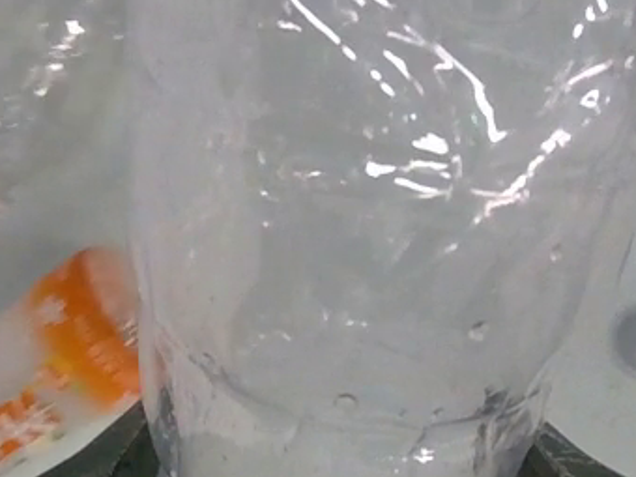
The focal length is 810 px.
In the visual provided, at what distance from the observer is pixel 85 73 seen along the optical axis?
0.395 meters

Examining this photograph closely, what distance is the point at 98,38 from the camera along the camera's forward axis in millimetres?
393

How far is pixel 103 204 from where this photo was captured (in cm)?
39.7

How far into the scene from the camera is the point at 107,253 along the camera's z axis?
0.346 m

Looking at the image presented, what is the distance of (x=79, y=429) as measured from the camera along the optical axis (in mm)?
335

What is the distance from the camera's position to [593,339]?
1.053 feet

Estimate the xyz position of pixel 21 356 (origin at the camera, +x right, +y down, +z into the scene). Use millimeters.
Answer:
(-117, 47, 320)

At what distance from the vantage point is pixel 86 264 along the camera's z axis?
331 mm

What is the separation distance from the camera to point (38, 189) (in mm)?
405

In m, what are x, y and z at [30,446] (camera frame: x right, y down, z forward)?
(-0.119, 0.087, 0.332)

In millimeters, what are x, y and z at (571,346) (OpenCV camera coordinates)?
(104, 45, 324)

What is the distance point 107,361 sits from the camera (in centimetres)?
31.5
